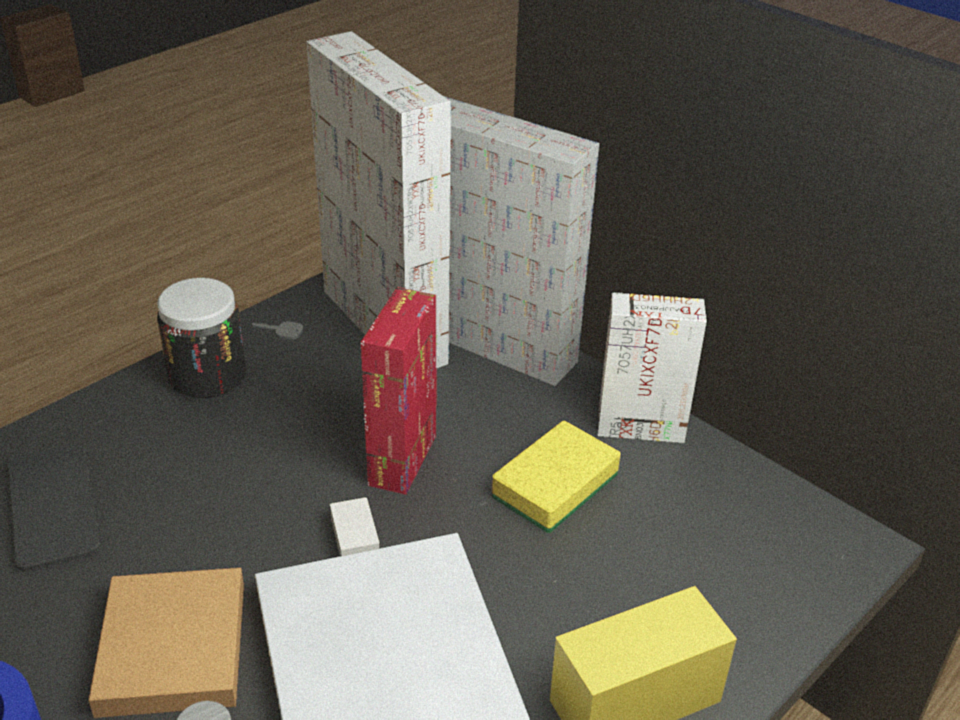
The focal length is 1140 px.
* **proximity winner the jar at [201, 337] vs the point at [492, 100]:** the jar at [201, 337]
* **the point at [487, 182] distance from viewpoint:** 113.8cm
* **the point at [862, 322] vs the sponge at [555, 476] depth delta:** 21.6cm
* **the block at [353, 527] range from camera:** 103.1cm
* **depth at the point at [441, 164]:** 110.2cm
